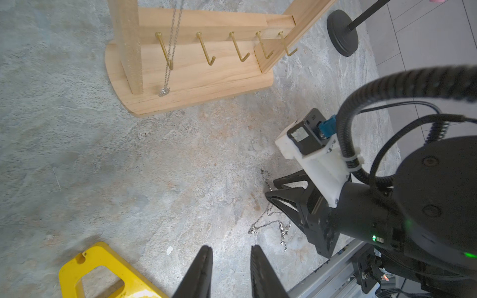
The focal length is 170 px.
How much more forward travel do the fingers need to be level with the small pendant at pixel (164, 91) (centimetres)? Roughly is fine. Spell it out.

Fifteen centimetres.

What's the approach distance from the fingertips to the jewelry display stand at pixel (206, 80) (centimetres)? Roughly is fine. Spell it out.

Twenty centimetres.

How far above or below the gripper's pointing line does the jewelry display stand at pixel (206, 80) sit in the in-hand camera (centimetres)? Roughly is fine. Spell it out.

Up by seven centimetres.

How far should I advance the hand so its fingertips are level with the free hook at pixel (199, 33) (centimetres)? Roughly is fine. Spell it out.

Thirteen centimetres.

Lateral offset direction of the jewelry display stand at pixel (206, 80) relative to the TCP: left or right?

Left.

